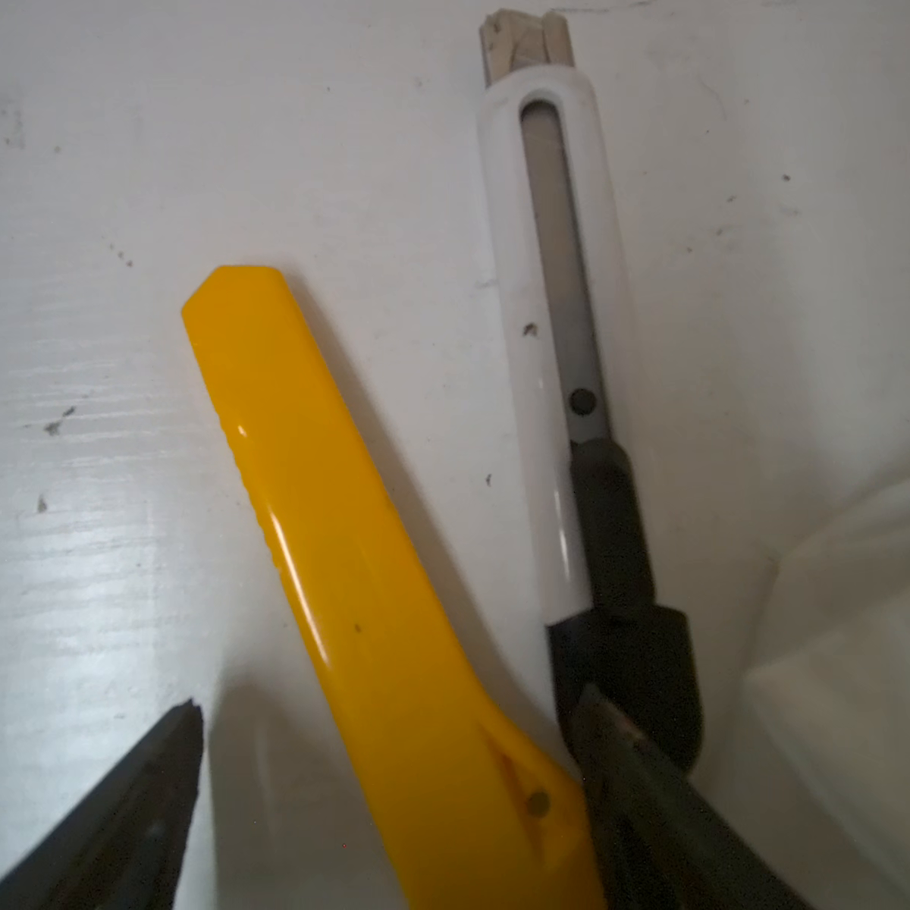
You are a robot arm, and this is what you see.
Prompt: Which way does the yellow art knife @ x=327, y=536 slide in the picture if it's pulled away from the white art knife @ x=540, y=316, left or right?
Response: Left.

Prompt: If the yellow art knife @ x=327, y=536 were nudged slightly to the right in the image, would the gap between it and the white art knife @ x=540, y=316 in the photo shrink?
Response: Yes.

